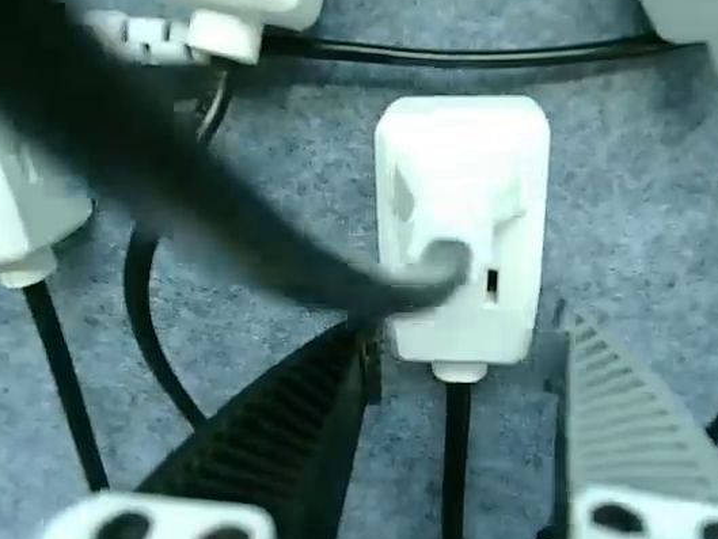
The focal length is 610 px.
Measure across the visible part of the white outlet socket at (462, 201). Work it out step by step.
Actual span ≈ 5.5 cm
Edge pixels: (462, 97), (462, 380)
Span in pixels = 380 - 97 = 283 px
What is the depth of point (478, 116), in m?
0.101
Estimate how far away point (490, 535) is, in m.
0.156
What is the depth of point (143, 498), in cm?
7.4
